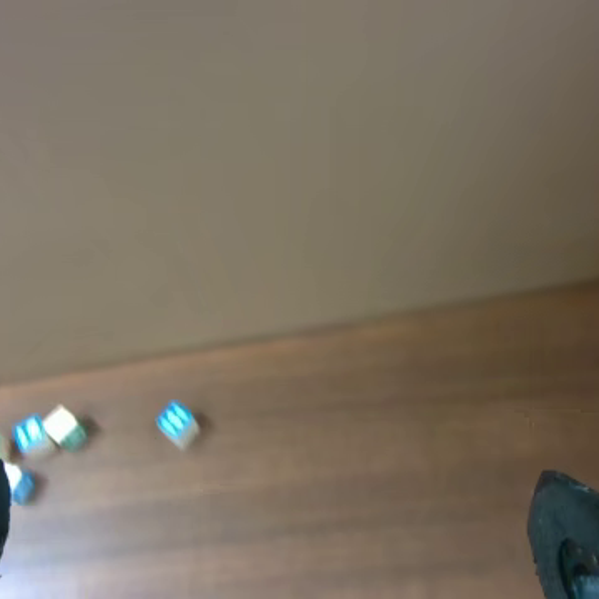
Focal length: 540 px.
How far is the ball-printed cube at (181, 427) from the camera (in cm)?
59.1
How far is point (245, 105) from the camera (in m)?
0.425
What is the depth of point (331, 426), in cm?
57.8
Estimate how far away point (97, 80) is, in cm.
39.9
